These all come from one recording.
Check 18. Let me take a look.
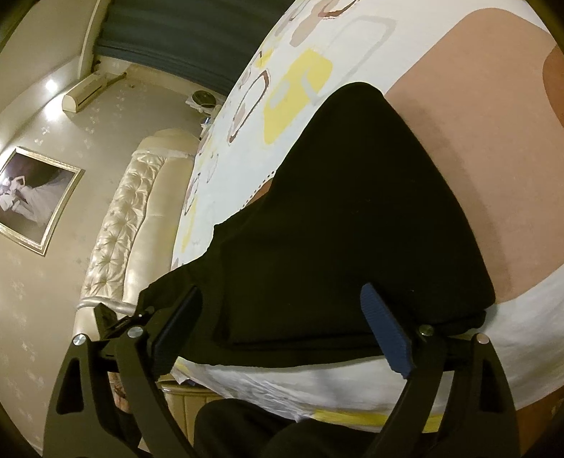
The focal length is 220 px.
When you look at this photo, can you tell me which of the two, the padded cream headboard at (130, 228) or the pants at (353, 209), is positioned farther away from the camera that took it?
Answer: The padded cream headboard
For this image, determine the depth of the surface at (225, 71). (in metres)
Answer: 2.33 meters
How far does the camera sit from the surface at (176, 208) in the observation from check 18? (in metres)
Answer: 1.40 meters
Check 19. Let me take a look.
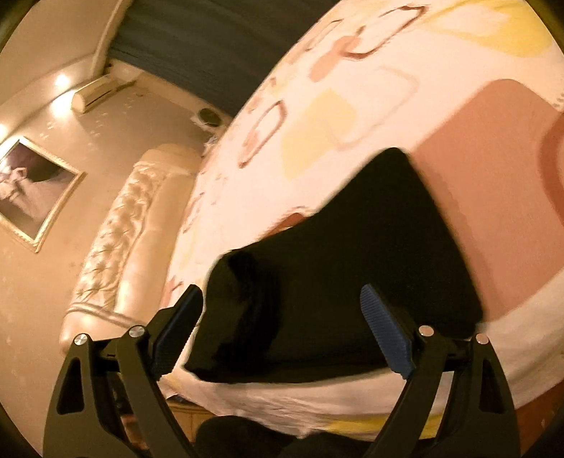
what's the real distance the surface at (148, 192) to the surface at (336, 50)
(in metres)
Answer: 1.57 meters
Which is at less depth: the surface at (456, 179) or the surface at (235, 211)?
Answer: The surface at (456, 179)
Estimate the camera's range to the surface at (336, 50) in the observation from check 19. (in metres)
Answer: 0.49 meters
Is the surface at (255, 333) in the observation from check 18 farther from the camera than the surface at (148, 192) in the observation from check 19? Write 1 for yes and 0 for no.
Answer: 0
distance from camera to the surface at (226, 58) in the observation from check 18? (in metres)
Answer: 2.16 meters
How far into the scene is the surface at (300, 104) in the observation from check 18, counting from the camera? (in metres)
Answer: 0.30 meters
